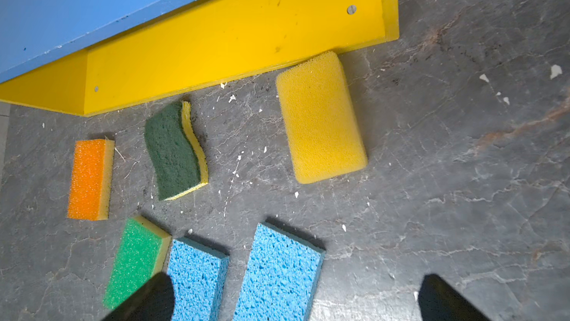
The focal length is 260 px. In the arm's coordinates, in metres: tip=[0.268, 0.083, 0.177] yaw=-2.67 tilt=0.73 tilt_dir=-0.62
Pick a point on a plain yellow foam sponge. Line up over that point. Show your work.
Plain yellow foam sponge: at (325, 140)
Where the gripper would land: (369, 224)
Gap right in the image ≈ -0.035 m
Gap up in the image ≈ 0.075 m
Image right, in the arm's axes = (cos(yaw), sin(yaw)) = (cos(-2.67), sin(-2.67)) = (-0.891, -0.454)
Image up, in the arm's axes = (-sin(yaw), cos(yaw)) = (0.454, -0.891)
Move = gap right × image right + gap up × image up = -0.035 × (-0.891, -0.454) + 0.075 × (0.454, -0.891) = (0.065, -0.051) m
Goal = tip + move = (0.268, 0.083) + (0.065, -0.051) = (0.333, 0.032) m
Distance to move = √(0.065² + (-0.051)²) = 0.083 m
Lined up already (within 0.02 m)? 0.083 ≥ 0.02, so no
